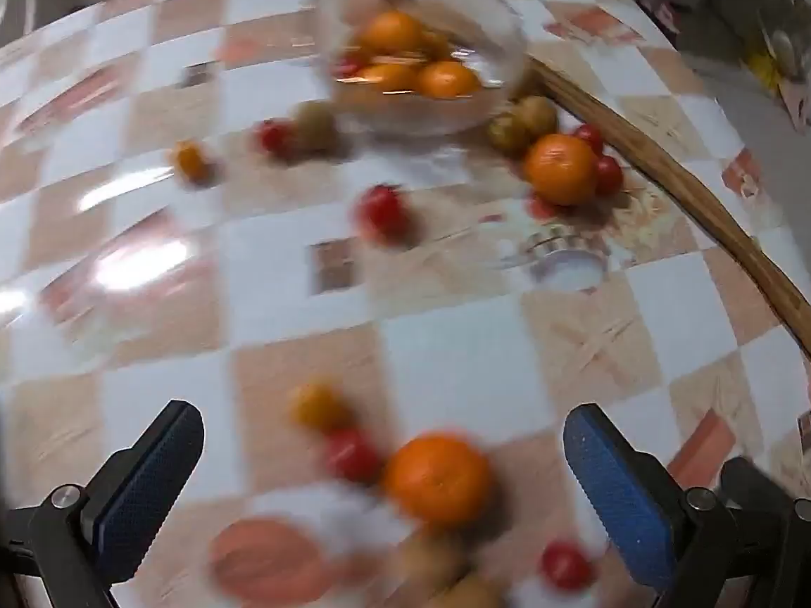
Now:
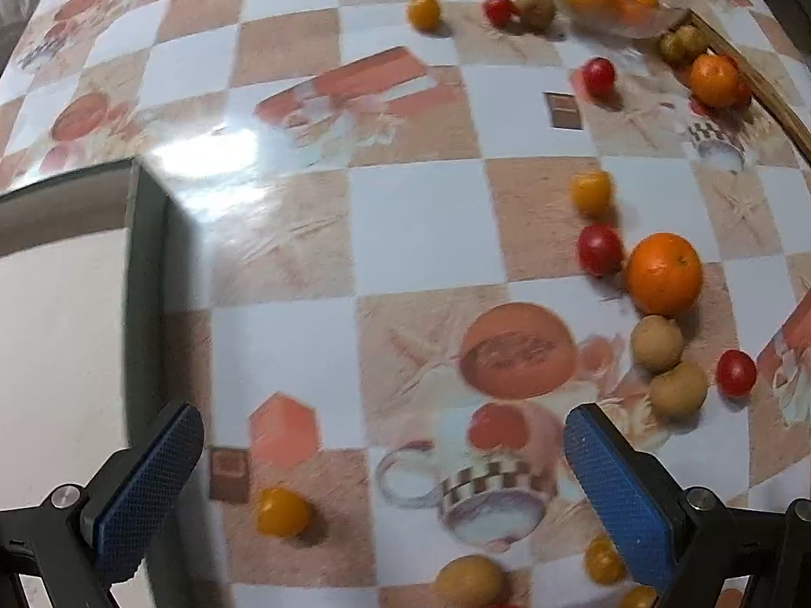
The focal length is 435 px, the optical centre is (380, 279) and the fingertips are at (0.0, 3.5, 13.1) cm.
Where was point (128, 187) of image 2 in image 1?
out of view
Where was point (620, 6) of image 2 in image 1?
[421, 101]
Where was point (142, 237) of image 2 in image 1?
out of view
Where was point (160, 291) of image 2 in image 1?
out of view
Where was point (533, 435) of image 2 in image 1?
out of view
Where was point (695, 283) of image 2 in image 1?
[474, 493]
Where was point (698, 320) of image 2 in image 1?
[508, 512]
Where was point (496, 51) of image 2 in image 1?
[262, 196]
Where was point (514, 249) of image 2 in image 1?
[260, 456]
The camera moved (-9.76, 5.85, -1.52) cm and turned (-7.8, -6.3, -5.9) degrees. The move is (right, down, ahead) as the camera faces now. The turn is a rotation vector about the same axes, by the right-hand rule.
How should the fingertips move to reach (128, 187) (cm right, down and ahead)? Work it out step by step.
In image 1: out of view, so can't triangulate
Depth by eye ≈ 19.0 cm
Right of the camera ≈ -12.8 cm
Down from the camera ≈ -4.7 cm
Offset = (right, down, depth) − fingertips = (-12.8, -4.7, 19.0) − (0.0, 3.5, 13.1) = (-12.8, -8.2, 5.9) cm
Between the fingers? no
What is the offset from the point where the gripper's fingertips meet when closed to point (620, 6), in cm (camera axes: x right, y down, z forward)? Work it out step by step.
In image 1: (421, 101)
Lens distortion: too large to triangulate
Depth by eye ≈ 20.5 cm
Right of the camera ≈ 15.2 cm
Down from the camera ≈ -17.4 cm
Offset = (right, down, depth) − fingertips = (15.2, -17.4, 20.5) − (0.0, 3.5, 13.1) = (15.2, -20.9, 7.4) cm
Between the fingers? no
